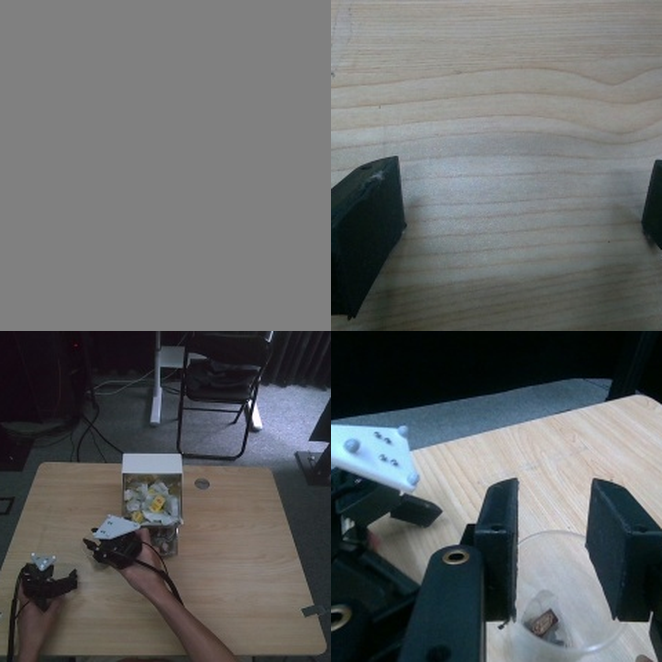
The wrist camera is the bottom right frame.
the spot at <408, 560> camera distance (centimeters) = 28.1
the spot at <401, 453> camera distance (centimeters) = 19.0
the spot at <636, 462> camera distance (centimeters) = 38.3
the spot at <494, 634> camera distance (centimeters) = 23.9
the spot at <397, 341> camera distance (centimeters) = 115.8
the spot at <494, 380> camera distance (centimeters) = 141.8
